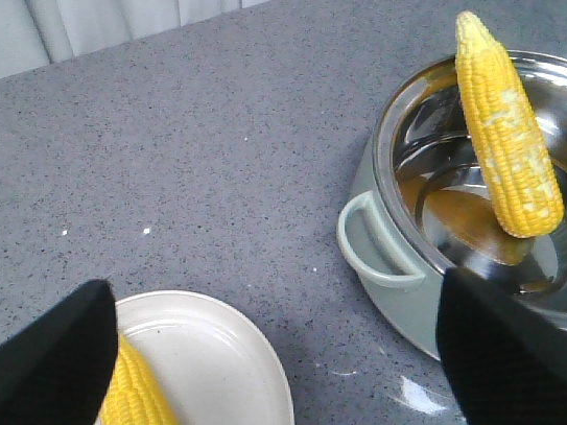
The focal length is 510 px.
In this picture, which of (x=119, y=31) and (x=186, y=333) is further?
(x=119, y=31)

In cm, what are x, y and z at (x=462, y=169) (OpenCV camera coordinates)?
(16.0, -3.9, 46.5)

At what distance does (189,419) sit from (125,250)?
0.496 ft

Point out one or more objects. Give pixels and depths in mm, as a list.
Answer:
- white plate [237,369]: 390 mm
- pot [393,264]: 352 mm

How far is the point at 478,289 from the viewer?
10.6 centimetres

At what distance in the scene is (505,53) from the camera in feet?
1.266

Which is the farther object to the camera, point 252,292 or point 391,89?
point 391,89

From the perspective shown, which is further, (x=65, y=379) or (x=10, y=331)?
(x=10, y=331)

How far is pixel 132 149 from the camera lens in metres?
0.505

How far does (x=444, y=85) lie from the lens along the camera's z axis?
1.329ft

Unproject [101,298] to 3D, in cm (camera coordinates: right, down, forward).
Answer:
(-3.8, 1.8, 10.8)

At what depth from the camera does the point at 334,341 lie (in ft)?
1.335

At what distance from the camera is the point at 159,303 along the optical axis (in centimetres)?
40.2

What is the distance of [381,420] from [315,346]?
0.068 meters

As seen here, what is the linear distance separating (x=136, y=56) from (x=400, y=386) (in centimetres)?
43.7

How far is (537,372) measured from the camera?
8.3 centimetres

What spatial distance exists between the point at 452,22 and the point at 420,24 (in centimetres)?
4.2

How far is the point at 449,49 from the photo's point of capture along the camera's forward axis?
603mm
